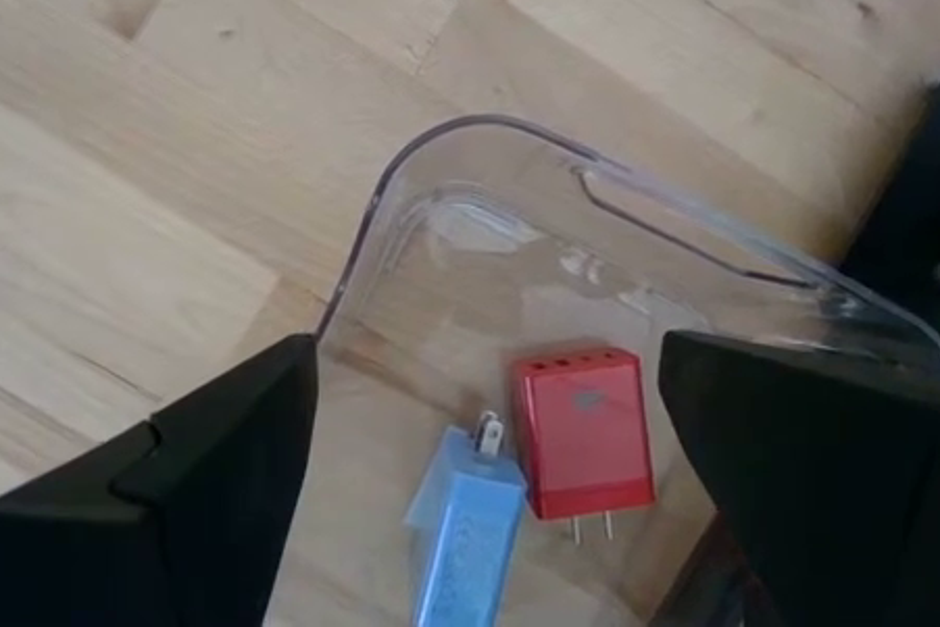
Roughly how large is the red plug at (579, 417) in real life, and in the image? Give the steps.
Real size ≈ 6.0 cm
Opposite edges: (572, 353), (591, 512)
Apparent size = √((591 - 572)² + (512 - 353)²) = 160 px
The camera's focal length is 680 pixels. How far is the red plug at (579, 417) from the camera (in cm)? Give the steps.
Depth = focal length × real size / apparent size = 680 × 6.0 / 160 = 25.5 cm
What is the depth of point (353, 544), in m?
0.275
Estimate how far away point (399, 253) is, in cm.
27.4
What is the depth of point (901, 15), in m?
0.290
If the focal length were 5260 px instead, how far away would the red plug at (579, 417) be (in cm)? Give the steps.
Depth = focal length × real size / apparent size = 5260 × 6.0 / 160 = 197.2 cm
